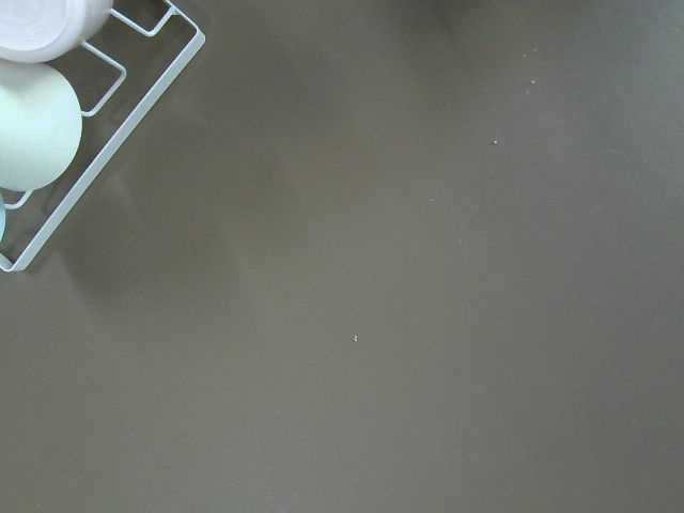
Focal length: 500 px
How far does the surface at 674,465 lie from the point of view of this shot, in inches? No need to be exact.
It's about 14 inches away.
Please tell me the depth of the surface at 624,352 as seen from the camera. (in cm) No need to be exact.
The depth is 35 centimeters.
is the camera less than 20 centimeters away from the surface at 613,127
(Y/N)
N.
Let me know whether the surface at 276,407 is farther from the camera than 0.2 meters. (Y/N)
Y.
